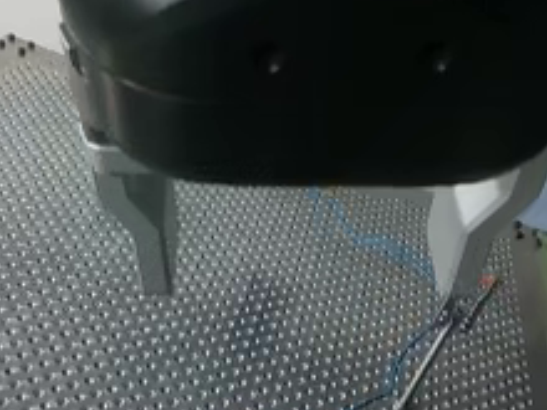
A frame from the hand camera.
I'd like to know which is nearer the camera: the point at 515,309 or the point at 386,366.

point at 386,366

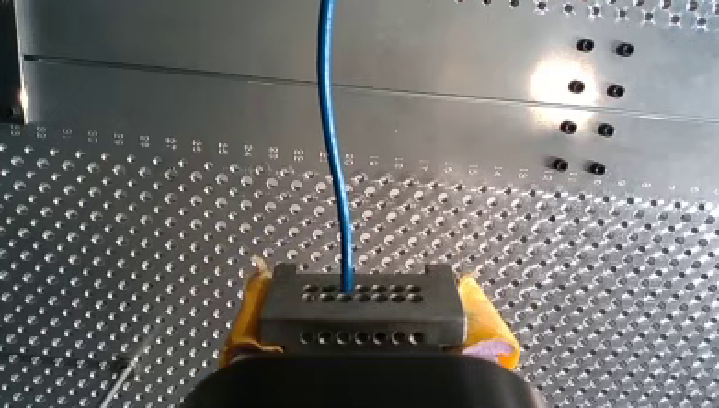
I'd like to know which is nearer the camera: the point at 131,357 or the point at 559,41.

point at 559,41

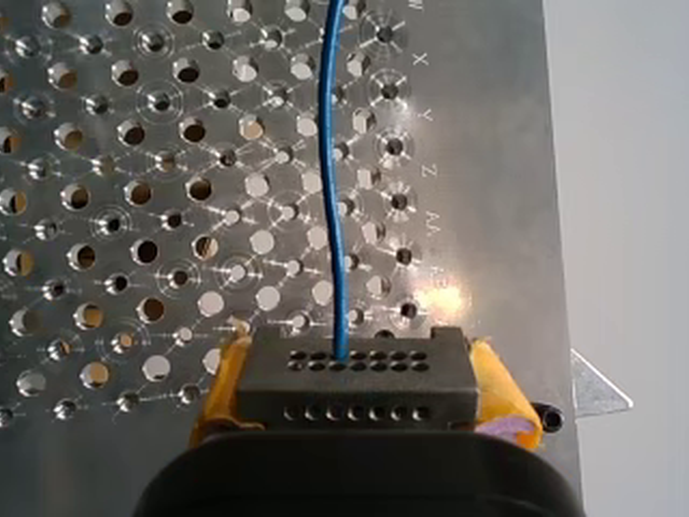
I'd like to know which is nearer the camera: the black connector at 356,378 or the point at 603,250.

black connector at 356,378

